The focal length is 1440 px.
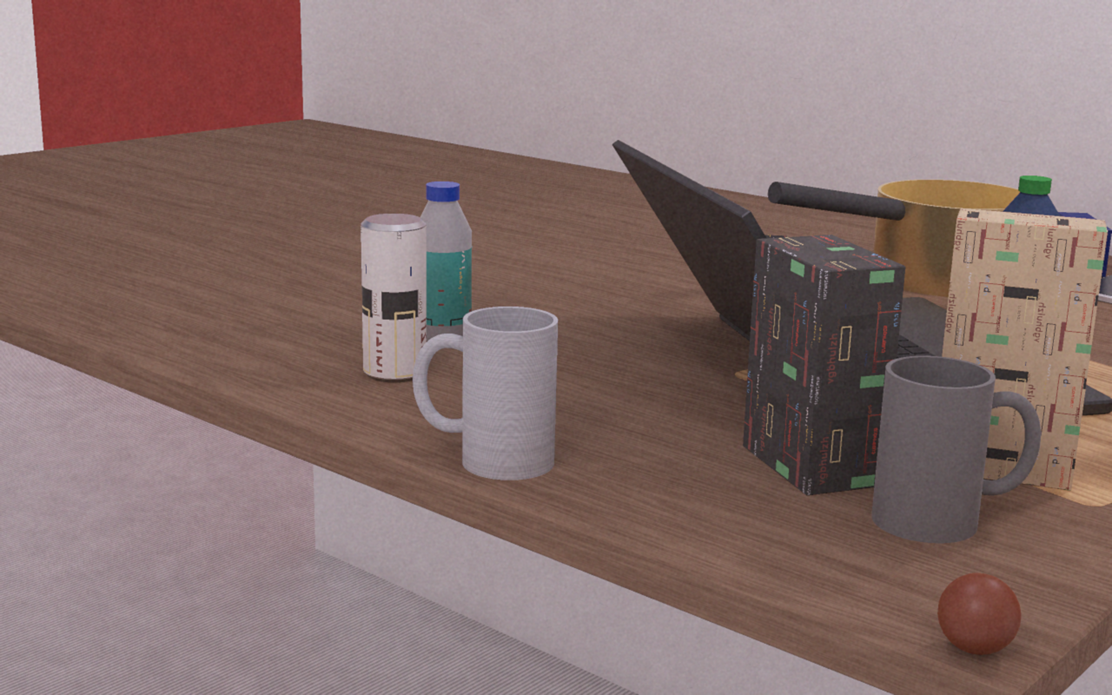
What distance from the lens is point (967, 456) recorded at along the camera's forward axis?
90.4cm

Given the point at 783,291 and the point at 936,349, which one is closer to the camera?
the point at 783,291

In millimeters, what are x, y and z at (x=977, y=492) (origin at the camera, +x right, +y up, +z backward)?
(270, -93, -921)

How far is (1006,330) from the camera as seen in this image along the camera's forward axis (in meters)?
0.990

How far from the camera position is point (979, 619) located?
75.9cm

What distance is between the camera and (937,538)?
91.7 centimetres

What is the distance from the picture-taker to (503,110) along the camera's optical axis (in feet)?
7.562

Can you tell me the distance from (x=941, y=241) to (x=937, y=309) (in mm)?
112

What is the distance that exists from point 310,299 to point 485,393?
0.502 m

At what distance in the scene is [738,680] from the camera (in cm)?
223.1

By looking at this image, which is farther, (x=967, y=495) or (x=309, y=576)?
(x=309, y=576)

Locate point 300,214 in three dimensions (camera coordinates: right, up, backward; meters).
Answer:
(-0.325, 0.170, -1.830)

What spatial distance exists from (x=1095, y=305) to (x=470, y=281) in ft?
1.849

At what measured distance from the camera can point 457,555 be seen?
260.5cm

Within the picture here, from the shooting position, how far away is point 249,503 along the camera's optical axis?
309.0cm

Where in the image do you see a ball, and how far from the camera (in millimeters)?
(979,613), 760 millimeters

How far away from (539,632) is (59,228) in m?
1.158

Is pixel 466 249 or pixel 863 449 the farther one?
pixel 466 249
